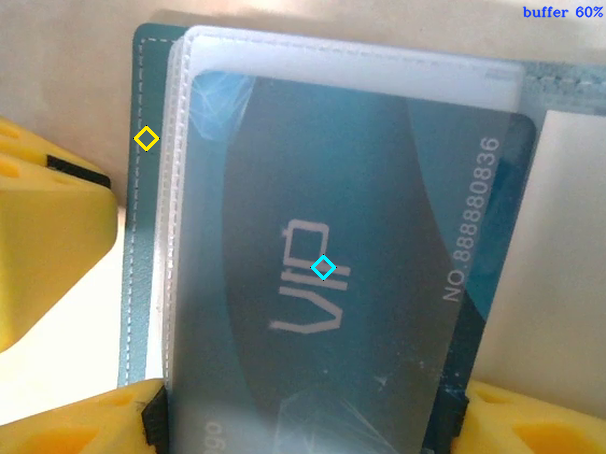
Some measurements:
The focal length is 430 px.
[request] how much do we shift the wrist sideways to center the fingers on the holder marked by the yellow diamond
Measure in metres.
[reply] That's 0.037 m left.
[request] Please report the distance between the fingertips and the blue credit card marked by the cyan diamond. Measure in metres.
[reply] Close to 0.038 m.
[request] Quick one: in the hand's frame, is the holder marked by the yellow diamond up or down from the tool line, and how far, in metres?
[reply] 0.050 m up in the wrist view.
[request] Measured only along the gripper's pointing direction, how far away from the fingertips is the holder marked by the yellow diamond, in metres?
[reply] Around 0.032 m forward.
